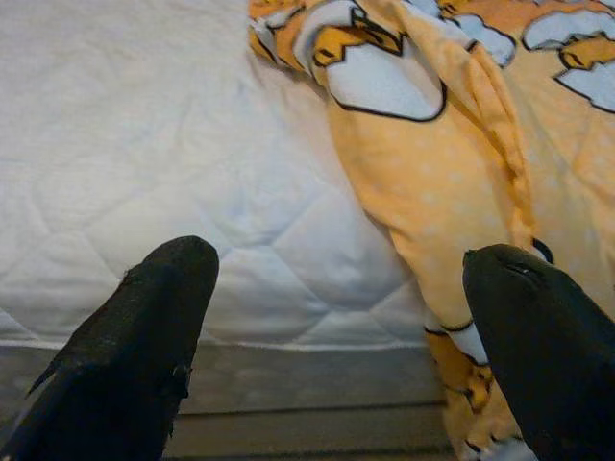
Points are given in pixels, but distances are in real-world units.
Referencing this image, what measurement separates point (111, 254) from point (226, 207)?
121mm

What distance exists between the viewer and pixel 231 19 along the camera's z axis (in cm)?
70.4

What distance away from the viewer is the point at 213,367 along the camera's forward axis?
44.9cm

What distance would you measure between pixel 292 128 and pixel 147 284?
0.404 metres

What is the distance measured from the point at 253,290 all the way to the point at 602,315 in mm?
332

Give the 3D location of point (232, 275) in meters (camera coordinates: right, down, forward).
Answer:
(-0.076, 0.043, 0.377)

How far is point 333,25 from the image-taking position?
41.9 centimetres

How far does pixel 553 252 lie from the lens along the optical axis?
0.307m

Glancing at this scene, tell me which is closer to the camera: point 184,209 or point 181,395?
point 181,395

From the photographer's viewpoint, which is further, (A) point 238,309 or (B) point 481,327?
(A) point 238,309

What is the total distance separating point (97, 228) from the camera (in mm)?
400

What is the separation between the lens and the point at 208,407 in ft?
1.785

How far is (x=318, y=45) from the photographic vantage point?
0.422m

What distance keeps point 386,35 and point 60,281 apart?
1.369ft

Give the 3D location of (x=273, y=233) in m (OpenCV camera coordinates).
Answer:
(-0.037, 0.004, 0.381)

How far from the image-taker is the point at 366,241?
1.208 feet

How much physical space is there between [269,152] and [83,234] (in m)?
0.211

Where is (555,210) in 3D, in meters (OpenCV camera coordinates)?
(0.193, -0.015, 0.308)

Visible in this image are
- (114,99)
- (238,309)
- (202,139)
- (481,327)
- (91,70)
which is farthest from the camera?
(91,70)

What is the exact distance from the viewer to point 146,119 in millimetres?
508

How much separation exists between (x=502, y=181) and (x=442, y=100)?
10.4 cm

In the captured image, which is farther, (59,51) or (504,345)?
(59,51)

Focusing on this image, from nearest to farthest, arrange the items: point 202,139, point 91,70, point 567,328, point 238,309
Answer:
point 567,328 < point 238,309 < point 202,139 < point 91,70
